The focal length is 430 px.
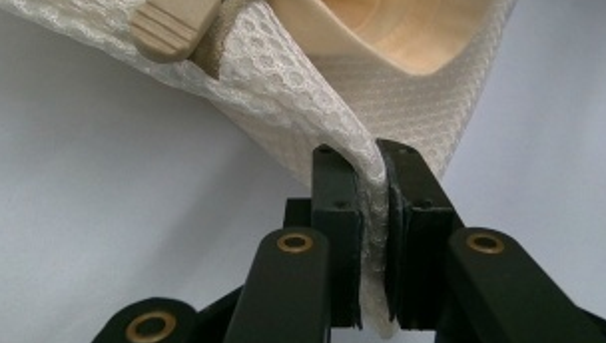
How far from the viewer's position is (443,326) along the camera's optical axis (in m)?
0.075

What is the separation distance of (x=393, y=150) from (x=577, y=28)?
0.138m

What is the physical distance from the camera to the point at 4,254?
10.6 centimetres

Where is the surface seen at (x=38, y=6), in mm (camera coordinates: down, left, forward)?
(-34, 54, 90)

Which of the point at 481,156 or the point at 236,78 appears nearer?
the point at 236,78

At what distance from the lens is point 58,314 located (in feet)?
0.340

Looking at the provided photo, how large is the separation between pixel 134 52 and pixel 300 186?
0.053 m

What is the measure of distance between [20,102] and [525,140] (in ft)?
0.523

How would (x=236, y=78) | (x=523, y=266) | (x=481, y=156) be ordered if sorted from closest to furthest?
(x=523, y=266) < (x=236, y=78) < (x=481, y=156)

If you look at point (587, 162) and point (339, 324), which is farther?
point (587, 162)

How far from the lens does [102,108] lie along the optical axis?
127 millimetres

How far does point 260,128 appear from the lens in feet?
0.346

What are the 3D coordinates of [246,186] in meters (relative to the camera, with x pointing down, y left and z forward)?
(0.004, 0.016, 0.126)

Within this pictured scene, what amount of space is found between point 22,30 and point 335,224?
117 millimetres

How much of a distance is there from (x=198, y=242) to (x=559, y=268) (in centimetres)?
11.0

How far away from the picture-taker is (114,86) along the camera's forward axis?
0.429ft

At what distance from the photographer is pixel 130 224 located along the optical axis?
0.114 m

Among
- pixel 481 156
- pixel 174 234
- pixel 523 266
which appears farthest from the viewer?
pixel 481 156

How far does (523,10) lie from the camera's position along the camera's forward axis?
0.578ft

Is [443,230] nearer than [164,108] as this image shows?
Yes

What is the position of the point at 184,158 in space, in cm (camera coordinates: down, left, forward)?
(-0.4, 3.4, 12.6)

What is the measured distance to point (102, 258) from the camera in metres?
0.110

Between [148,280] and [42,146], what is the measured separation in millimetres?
47
